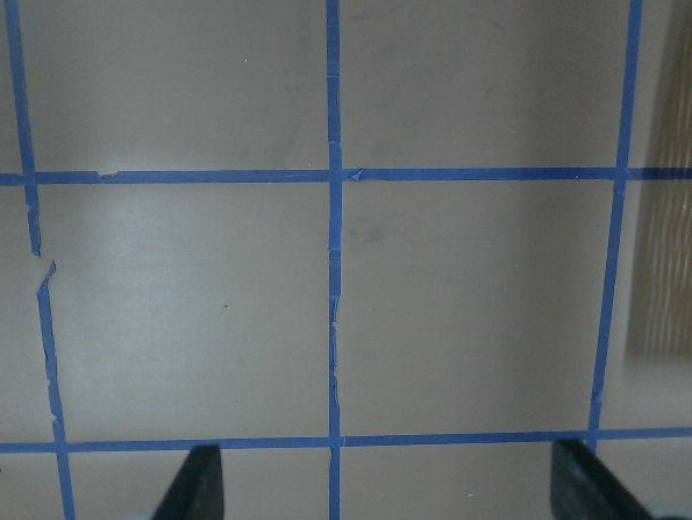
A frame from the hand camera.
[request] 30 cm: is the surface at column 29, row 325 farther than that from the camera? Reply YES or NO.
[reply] YES
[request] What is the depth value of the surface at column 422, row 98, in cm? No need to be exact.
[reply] About 43 cm
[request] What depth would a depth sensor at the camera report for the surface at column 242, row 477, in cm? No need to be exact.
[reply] About 50 cm
